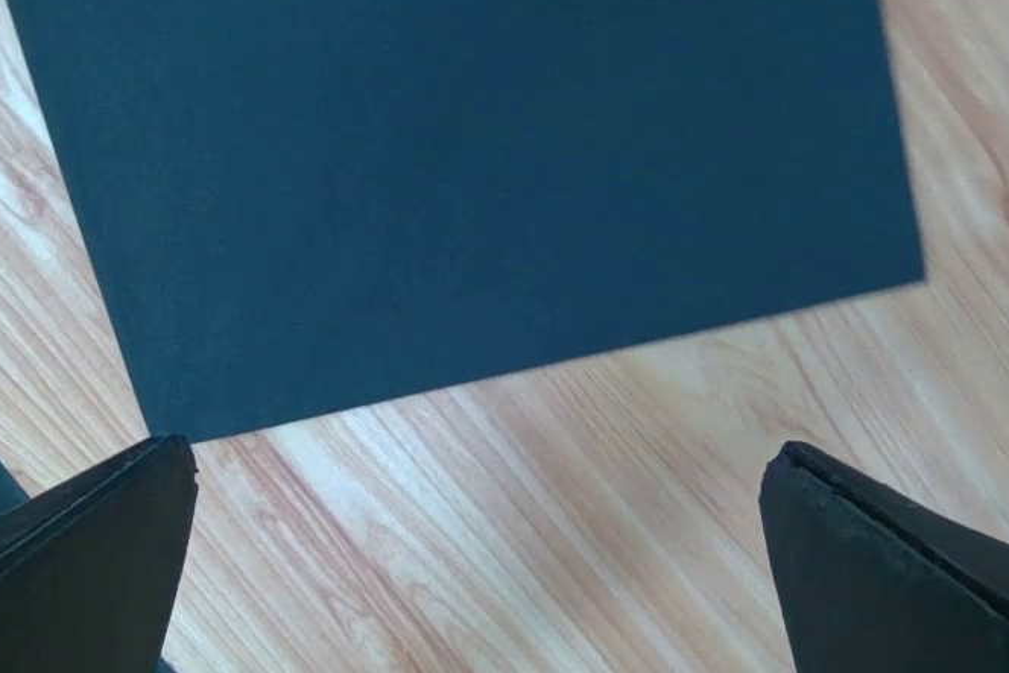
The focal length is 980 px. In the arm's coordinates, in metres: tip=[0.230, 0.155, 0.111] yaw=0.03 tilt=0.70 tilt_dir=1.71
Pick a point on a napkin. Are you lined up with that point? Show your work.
Napkin: pixel (426, 84)
Going straight down, the gripper lands at: (511, 348)
Gap right in the image: about -0.020 m
Gap up in the image: about 0.064 m
Image right, in the arm's axes = (cos(yaw), sin(yaw)) = (cos(0.03), sin(0.03)) = (1.000, 0.030)
Image up, in the arm's axes = (-sin(yaw), cos(yaw)) = (-0.030, 1.000)
Move = gap right * image right + gap up * image up = -0.020 * (1.000, 0.030) + 0.064 * (-0.030, 1.000) = (-0.022, 0.063) m
Target = tip + move = (0.230, 0.155) + (-0.022, 0.063) = (0.208, 0.218) m
Length of the move = sqrt((-0.022)^2 + 0.063^2) = 0.067 m
Lined up (within 0.02 m)? 0.067 >= 0.02, so no
